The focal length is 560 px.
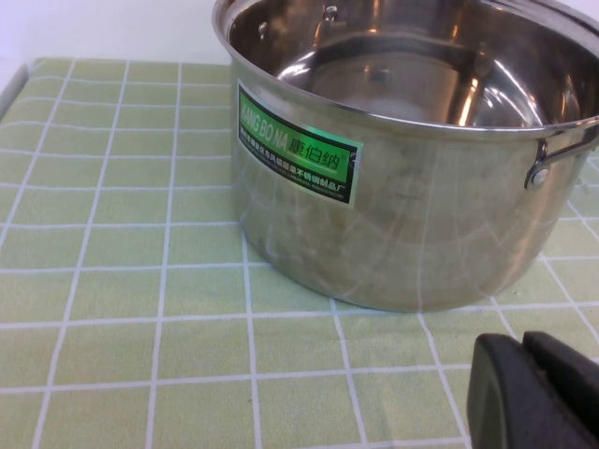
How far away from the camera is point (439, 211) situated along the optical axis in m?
0.282

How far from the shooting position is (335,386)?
294mm

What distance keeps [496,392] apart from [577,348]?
26.9cm

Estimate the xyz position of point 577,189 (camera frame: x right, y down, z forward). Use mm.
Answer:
(226, -34, 457)

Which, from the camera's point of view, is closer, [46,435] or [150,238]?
[46,435]

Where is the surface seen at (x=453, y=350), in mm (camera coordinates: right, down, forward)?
(88, 66, 319)

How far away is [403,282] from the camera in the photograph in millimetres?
317

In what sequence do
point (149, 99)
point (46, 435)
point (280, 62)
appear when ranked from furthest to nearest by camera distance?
point (149, 99), point (280, 62), point (46, 435)

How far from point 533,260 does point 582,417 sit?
29.0cm

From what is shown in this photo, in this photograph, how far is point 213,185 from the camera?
1.397 feet

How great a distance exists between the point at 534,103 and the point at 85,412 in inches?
13.50

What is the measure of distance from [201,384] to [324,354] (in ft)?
0.221

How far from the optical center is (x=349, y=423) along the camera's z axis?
0.279 metres

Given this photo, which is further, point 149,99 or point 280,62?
point 149,99

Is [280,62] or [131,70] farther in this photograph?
[131,70]

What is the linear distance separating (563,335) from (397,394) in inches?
4.51

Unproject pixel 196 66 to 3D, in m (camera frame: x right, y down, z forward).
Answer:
(-0.103, -0.170, 0.583)

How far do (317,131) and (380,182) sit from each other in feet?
0.128

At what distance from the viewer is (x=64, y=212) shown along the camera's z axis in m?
0.388

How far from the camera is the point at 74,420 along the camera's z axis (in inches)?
10.63

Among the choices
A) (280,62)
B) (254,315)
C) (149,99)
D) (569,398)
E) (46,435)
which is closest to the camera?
(569,398)

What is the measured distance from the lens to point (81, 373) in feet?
0.952

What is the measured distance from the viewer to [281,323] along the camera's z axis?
1.067 ft
